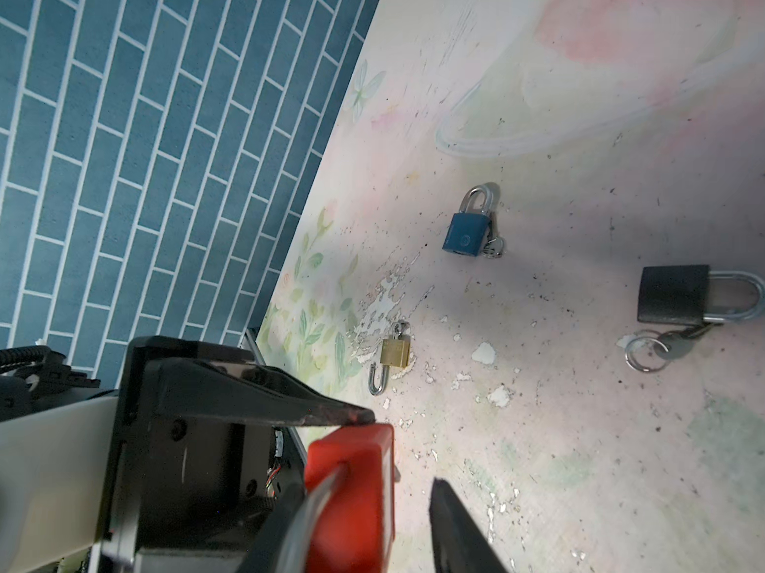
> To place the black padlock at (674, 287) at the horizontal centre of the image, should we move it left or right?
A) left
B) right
A) left
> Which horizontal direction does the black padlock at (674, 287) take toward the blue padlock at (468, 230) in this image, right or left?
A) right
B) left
B) left
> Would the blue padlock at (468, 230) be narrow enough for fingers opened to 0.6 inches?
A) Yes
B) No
B) No
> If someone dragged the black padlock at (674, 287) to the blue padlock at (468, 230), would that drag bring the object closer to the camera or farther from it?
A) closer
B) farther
B) farther
